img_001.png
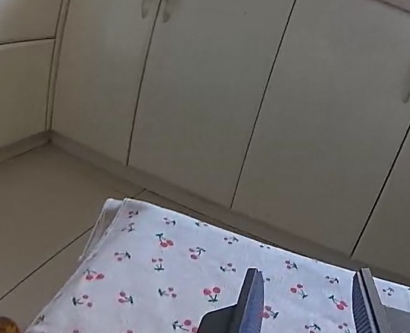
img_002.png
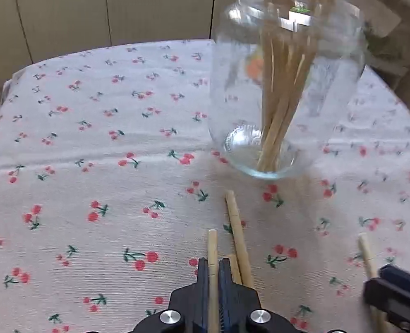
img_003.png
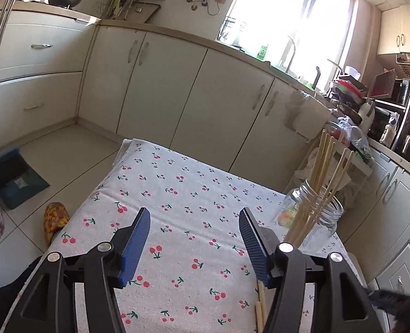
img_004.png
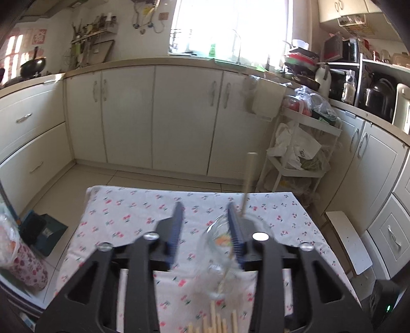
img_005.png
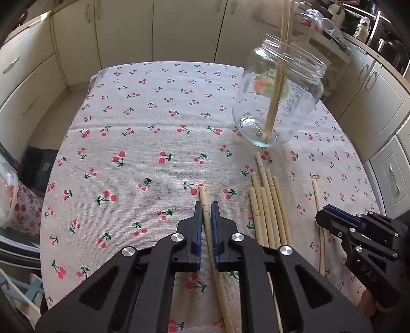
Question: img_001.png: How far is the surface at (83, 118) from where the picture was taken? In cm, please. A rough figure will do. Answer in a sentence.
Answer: From the look of it, the surface at (83, 118) is 122 cm from the camera.

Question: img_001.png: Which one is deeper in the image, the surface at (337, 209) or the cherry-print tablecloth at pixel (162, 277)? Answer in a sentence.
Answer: Between the cherry-print tablecloth at pixel (162, 277) and the surface at (337, 209), the greater distance from the camera belongs to the surface at (337, 209).

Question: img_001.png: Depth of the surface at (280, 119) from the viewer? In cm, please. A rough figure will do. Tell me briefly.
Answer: The depth at the surface at (280, 119) is 94 cm.

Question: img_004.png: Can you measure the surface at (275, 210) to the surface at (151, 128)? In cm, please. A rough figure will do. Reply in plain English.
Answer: Straight-line distance, the surface at (275, 210) to the surface at (151, 128): 81 cm.

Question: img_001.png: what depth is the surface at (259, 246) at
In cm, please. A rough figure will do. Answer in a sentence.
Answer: The picture puts the surface at (259, 246) at a depth of 34 cm.

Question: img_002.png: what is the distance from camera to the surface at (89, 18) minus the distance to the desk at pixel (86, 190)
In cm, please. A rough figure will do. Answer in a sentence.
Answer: The depth of the surface at (89, 18) minus the depth of the desk at pixel (86, 190) comes out to 60 cm.

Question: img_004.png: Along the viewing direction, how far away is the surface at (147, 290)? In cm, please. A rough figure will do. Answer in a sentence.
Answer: The estimated depth of the surface at (147, 290) from the camera is 4 cm.

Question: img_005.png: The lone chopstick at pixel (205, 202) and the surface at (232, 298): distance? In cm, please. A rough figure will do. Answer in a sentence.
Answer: A straight line from the lone chopstick at pixel (205, 202) to the surface at (232, 298) would be 9 cm long.

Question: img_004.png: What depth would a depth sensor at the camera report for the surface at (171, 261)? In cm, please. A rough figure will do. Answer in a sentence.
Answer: Along the camera's viewing axis, the surface at (171, 261) is 7 cm out.

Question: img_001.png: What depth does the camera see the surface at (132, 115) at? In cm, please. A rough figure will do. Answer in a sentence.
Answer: Looking through the camera, the surface at (132, 115) is about 113 cm away.

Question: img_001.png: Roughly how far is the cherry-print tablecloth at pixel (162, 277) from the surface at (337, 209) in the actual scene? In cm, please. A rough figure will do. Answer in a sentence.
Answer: The segment joining the cherry-print tablecloth at pixel (162, 277) and the surface at (337, 209) has a length of 77 cm.

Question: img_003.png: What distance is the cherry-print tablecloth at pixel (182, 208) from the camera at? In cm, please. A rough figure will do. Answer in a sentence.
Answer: From where the picture was taken, the cherry-print tablecloth at pixel (182, 208) is about 25 cm away.

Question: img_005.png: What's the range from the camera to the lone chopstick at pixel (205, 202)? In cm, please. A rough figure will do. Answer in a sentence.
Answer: Measured from the camera, the lone chopstick at pixel (205, 202) is 13 cm away.

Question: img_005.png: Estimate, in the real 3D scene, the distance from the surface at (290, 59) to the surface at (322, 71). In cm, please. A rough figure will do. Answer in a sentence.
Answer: The distance separating the surface at (290, 59) and the surface at (322, 71) is roughly 4 cm.

